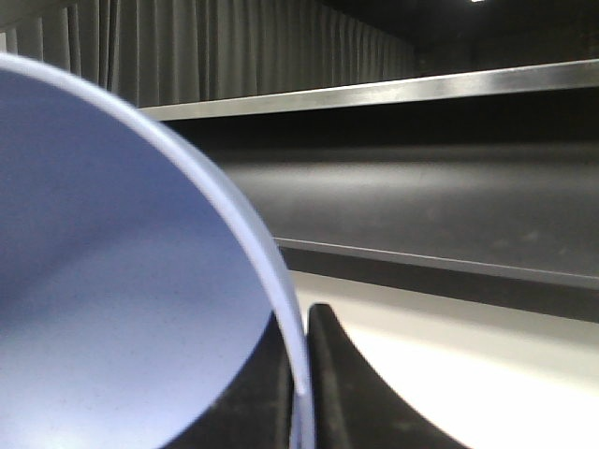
shallower of the spot at (x=214, y=369) and the spot at (x=403, y=337)	The spot at (x=214, y=369).
the spot at (x=228, y=341) to the spot at (x=214, y=369) straight line	0.4 in.
the spot at (x=57, y=154) z-depth	5.1 in.
measured depth of the spot at (x=412, y=307)	14.0 in.
depth of the spot at (x=228, y=341)	5.6 in.
camera range to the spot at (x=27, y=294)	5.9 in.
range to the spot at (x=47, y=366)	6.0 in.
